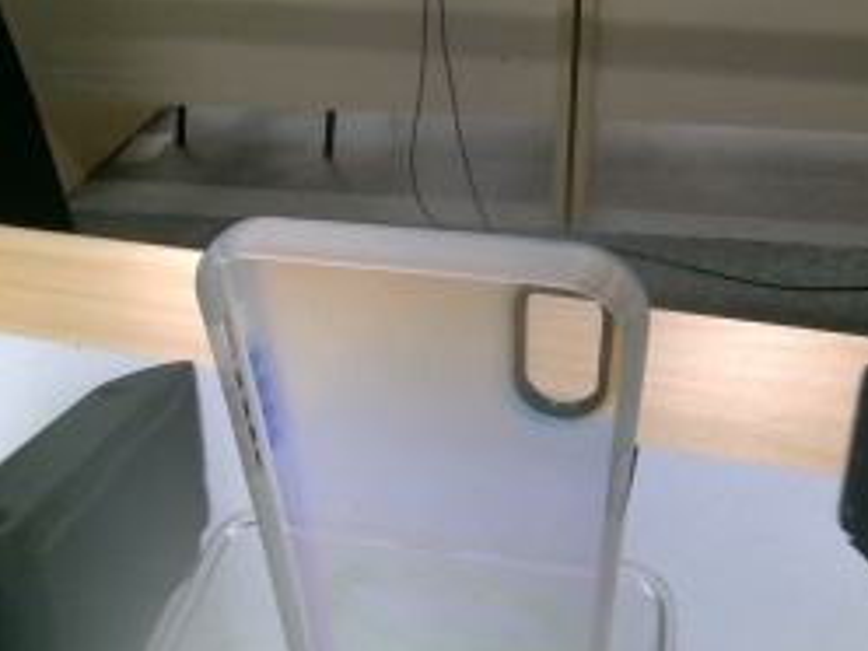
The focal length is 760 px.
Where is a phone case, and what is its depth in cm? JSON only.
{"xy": [435, 449], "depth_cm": 14.3}
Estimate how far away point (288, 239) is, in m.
0.121
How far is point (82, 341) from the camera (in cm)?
37.0
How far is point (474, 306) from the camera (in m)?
0.119
